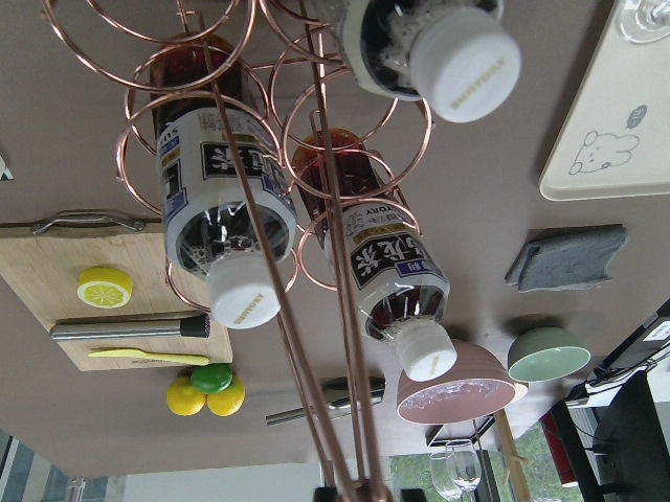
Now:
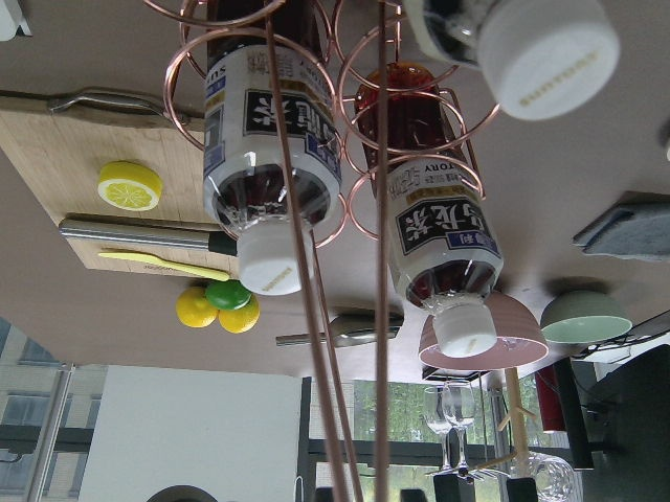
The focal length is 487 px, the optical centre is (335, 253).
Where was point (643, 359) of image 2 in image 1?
[627, 388]
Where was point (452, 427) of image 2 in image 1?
[462, 490]
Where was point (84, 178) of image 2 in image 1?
[66, 286]
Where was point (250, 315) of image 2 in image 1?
[235, 395]
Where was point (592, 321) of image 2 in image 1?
[555, 356]
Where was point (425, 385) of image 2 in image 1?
[431, 453]
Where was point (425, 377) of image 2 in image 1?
[429, 443]
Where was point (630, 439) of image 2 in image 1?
[634, 474]
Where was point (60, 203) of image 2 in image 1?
[49, 311]
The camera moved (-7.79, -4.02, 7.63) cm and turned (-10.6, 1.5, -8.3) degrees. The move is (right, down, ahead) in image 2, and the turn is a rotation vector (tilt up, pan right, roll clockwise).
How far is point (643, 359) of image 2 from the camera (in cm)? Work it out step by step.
In image 1: (627, 388)
Lens distortion: small
Corrected for the turn = (627, 388) rotated by (10.6, -1.5, 8.3) degrees = (584, 331)
Parallax in x = 584 - 643 = -59 px
Pixels from centre = 584 - 335 = 249 px
Depth = (focal length · move right - pixels from centre · move ahead) / parallax = (487 · (-7.79) - 249 · 7.63) / (-59) = (-3793.73 - 1899.87) / (-59) = -5693.6 / (-59) = 96.5 cm
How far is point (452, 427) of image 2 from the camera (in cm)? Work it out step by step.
In image 1: (462, 490)
Lens distortion: small
Corrected for the turn = (462, 490) rotated by (10.6, -1.5, 8.3) degrees = (414, 399)
Parallax in x = 414 - 452 = -38 px
Pixels from centre = 414 - 335 = 79 px
Depth = (focal length · move right - pixels from centre · move ahead) / parallax = (487 · (-7.79) - 79 · 7.63) / (-38) = (-3793.73 - 602.77) / (-38) = -4396.5 / (-38) = 115.7 cm
